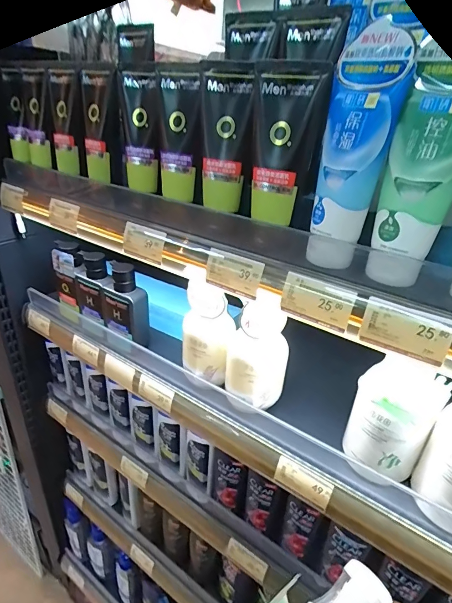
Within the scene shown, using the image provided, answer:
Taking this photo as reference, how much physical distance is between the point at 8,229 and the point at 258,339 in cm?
47.3

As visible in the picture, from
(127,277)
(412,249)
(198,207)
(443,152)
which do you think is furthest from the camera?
(127,277)

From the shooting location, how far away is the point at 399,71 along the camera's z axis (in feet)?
0.85

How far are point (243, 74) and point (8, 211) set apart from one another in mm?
449

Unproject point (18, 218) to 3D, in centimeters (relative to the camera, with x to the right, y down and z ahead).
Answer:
(-34.4, -13.8, 60.3)

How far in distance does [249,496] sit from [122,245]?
39.0cm

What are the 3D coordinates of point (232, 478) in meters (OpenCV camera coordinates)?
(0.009, 0.258, 0.530)

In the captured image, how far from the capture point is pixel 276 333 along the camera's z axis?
42.6cm

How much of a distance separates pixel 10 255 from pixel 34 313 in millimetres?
110

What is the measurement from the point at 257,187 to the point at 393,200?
12.2 centimetres

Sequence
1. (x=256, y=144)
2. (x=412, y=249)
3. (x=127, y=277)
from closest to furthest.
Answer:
(x=412, y=249)
(x=256, y=144)
(x=127, y=277)

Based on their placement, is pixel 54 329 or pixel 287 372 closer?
pixel 287 372

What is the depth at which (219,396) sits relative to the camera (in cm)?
48.4

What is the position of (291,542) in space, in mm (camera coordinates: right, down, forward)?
(91, 334, 505)

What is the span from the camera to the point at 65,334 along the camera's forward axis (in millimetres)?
639

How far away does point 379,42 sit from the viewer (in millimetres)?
270

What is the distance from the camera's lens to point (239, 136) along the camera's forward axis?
0.36m

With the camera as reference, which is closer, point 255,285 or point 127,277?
point 255,285

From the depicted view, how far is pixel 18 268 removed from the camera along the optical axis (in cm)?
65.4

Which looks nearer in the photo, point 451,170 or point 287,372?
point 451,170

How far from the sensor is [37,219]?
1.747 feet

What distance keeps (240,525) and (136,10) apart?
2.767ft

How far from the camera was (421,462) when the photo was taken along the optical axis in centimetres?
37.6
